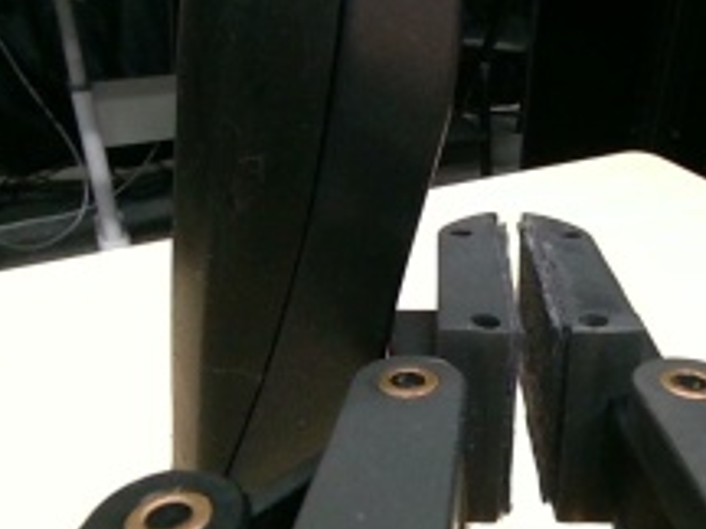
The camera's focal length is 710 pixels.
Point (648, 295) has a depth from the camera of forty-four centimetres.
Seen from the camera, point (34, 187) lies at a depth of two hundred ten centimetres.
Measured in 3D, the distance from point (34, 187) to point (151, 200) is thirty-four centimetres.
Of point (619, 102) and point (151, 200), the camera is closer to point (619, 102).
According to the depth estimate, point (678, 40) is one hundred twenty-two centimetres from the camera.
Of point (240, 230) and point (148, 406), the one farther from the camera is point (148, 406).
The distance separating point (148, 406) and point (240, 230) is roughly thirty centimetres.
